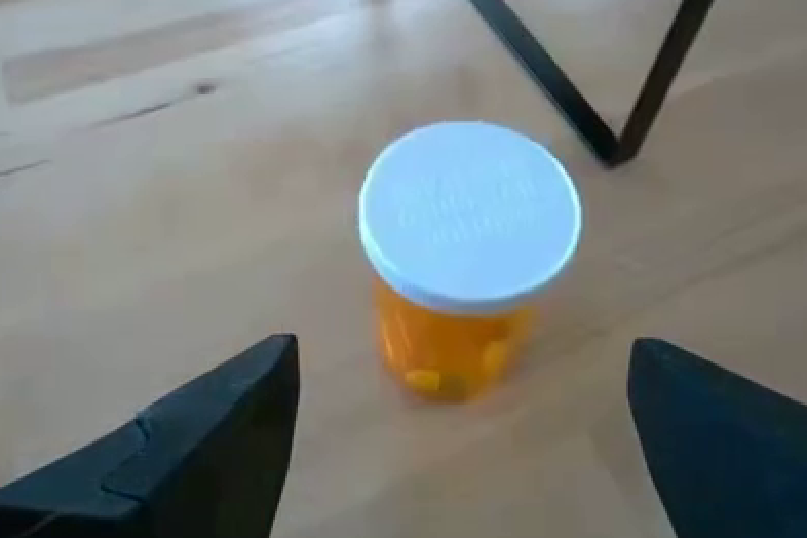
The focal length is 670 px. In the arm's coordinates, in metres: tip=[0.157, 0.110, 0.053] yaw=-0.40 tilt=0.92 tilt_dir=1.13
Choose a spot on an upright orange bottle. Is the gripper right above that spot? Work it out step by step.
Upright orange bottle: pixel (467, 290)
Where the gripper would land: (446, 477)
Error right in the picture ~ 0.000 m
Error up in the picture ~ 0.018 m
Picture right, in the arm's axes = (cos(yaw), sin(yaw)) = (cos(-0.40), sin(-0.40)) = (0.921, -0.389)
Picture up, in the arm's axes = (-sin(yaw), cos(yaw)) = (0.389, 0.921)
Move = error right * picture right + error up * picture up = 0.000 * (0.921, -0.389) + 0.018 * (0.389, 0.921) = (0.007, 0.017) m
New position = tip + move = (0.157, 0.110) + (0.007, 0.017) = (0.164, 0.127) m
Length of the move = sqrt(0.007**2 + 0.017**2) = 0.018 m
Lined up (within 0.02 m)? 0.018 < 0.02, so yes
